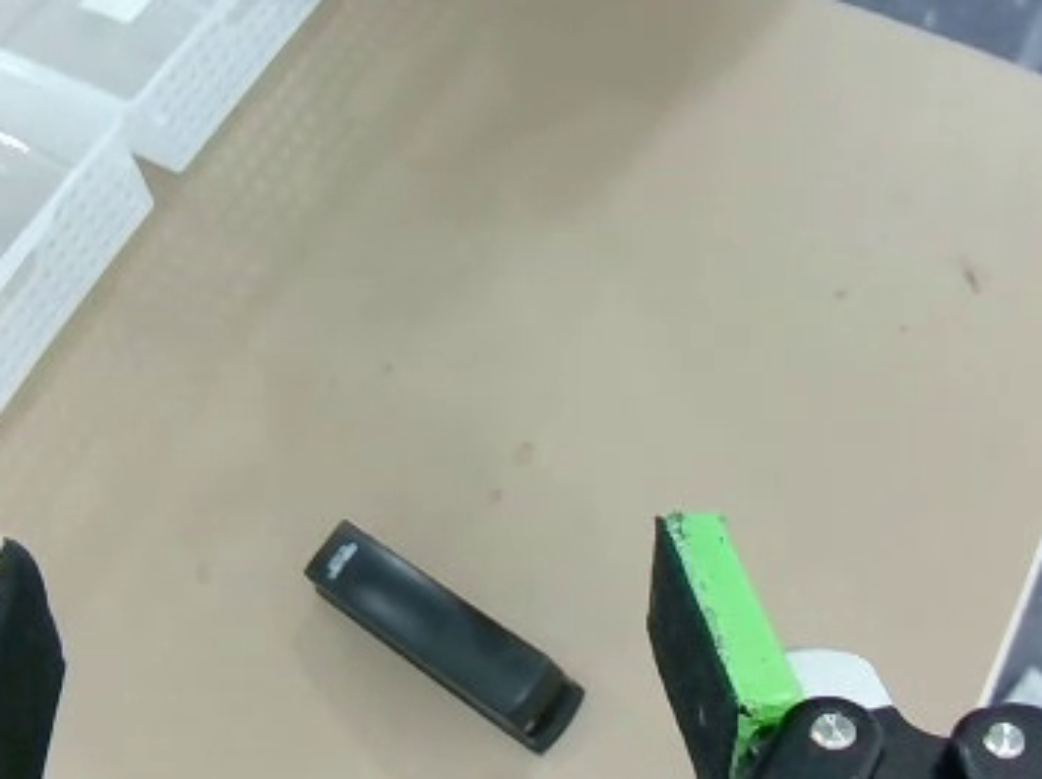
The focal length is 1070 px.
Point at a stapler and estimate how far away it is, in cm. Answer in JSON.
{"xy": [441, 641], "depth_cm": 38.9}
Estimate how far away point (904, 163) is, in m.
0.50
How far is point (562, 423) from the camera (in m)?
0.47
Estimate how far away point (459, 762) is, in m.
0.40
